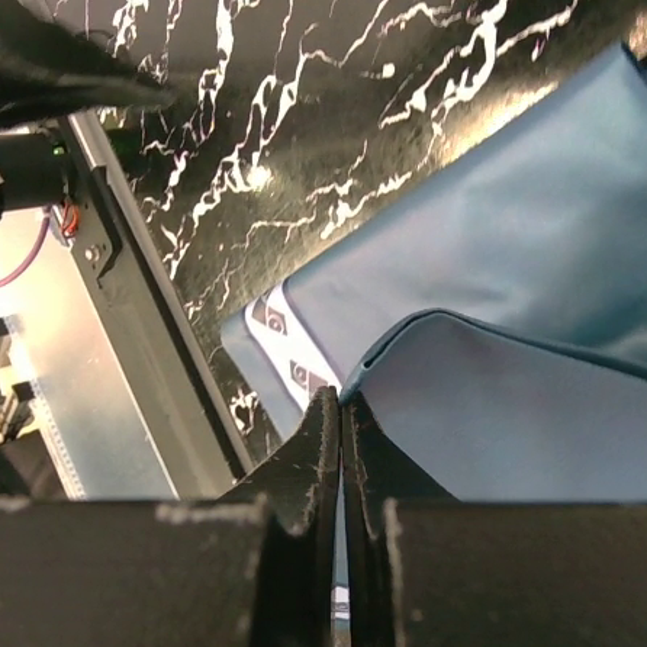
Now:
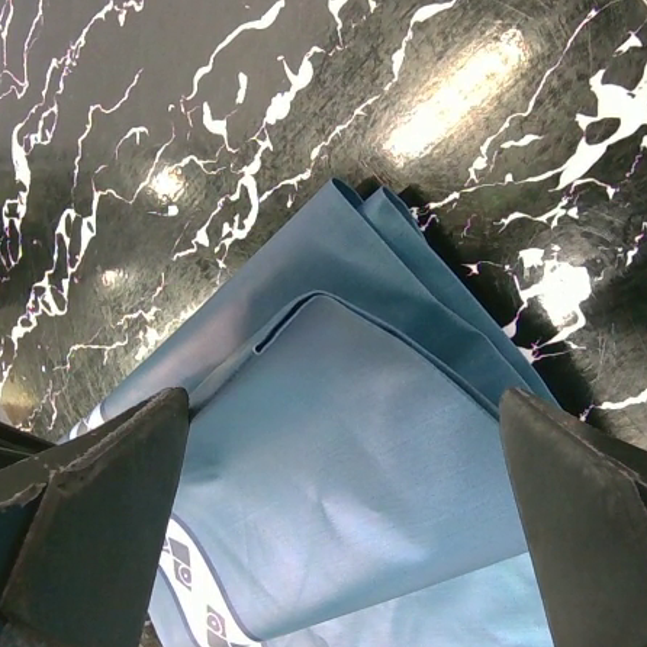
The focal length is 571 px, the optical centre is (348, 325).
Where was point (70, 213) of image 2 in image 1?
[270, 81]
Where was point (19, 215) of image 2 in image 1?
[216, 86]
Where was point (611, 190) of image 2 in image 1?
out of view
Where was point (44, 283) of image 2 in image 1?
[233, 157]
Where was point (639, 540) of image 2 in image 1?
on the gripper
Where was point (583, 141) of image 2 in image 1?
out of view
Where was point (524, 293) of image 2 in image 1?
out of view
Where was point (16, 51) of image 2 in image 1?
out of view
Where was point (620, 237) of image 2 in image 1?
out of view
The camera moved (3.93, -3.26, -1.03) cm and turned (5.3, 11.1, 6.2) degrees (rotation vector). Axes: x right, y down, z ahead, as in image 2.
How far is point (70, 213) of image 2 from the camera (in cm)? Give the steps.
Match in image 1: (270, 81)
Lens distortion: small
With the camera's turn undone = (270, 81) rotated by (-5.3, -11.1, -6.2) degrees = (134, 147)
Parallax in y = 147 − 213 = -66 px
Pixels from centre = 147 − 325 = -178 px
Depth = (focal length × move down − pixels from centre × move ahead) ÷ parallax = (571 × (-3.26) − (-178) × (-1.03)) ÷ (-66) = (-1861.46 − 183.34) ÷ (-66) = -2044.8 ÷ (-66) = 31.0 cm
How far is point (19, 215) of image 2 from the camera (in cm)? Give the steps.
Match in image 1: (216, 86)
Lens distortion: small
With the camera's turn undone = (216, 86) rotated by (-5.3, -11.1, -6.2) degrees = (75, 154)
Parallax in y = 154 − 215 = -61 px
Pixels from centre = 154 − 325 = -171 px
Depth = (focal length × move down − pixels from centre × move ahead) ÷ parallax = (571 × (-3.26) − (-171) × (-1.03)) ÷ (-61) = (-1861.46 − 176.13) ÷ (-61) = -2037.59 ÷ (-61) = 33.4 cm
